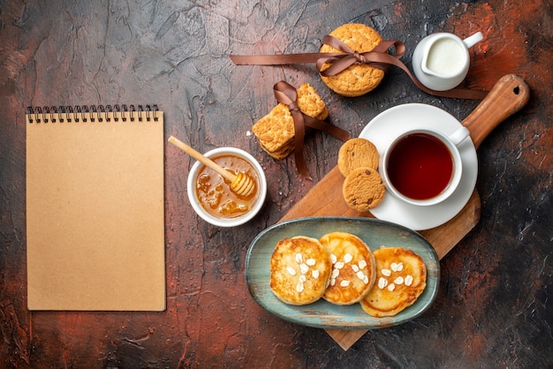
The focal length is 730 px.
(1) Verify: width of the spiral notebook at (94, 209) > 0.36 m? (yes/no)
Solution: No.
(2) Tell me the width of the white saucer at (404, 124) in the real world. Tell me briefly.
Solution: The white saucer at (404, 124): about 0.134 m.
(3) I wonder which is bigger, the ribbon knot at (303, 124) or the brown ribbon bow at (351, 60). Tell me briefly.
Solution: In real life, the brown ribbon bow.
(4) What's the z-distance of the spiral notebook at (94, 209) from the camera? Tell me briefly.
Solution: That's 0.850 m.
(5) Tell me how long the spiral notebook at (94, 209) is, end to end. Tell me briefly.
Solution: About 0.237 m, I think.
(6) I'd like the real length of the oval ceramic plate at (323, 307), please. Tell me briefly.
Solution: It's 0.208 m long.
